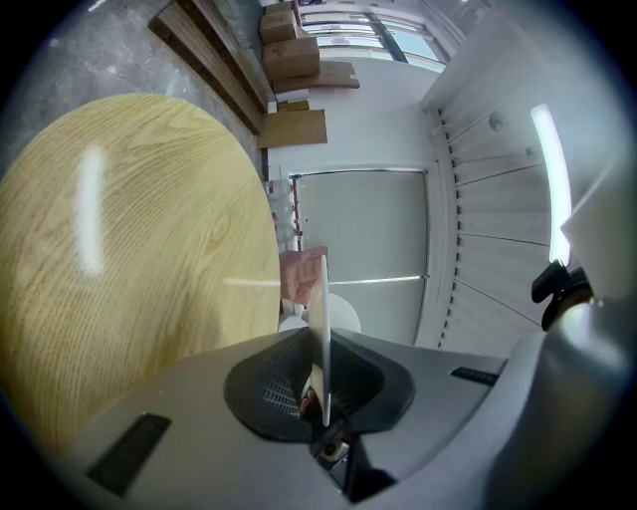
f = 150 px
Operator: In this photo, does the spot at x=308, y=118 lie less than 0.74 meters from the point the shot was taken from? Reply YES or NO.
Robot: NO
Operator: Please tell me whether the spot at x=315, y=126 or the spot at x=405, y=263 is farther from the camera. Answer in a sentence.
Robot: Between the spot at x=315, y=126 and the spot at x=405, y=263, the object deeper in the scene is the spot at x=405, y=263.
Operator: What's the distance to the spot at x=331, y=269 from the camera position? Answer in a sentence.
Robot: The distance between the lens and the spot at x=331, y=269 is 2.13 meters.
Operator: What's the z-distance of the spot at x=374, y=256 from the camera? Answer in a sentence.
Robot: Seen from the camera, the spot at x=374, y=256 lies at a depth of 2.06 meters.
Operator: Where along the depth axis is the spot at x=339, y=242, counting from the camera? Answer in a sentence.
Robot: The spot at x=339, y=242 has a depth from the camera of 2.07 meters.
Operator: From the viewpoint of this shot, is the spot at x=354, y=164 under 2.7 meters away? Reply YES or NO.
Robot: YES
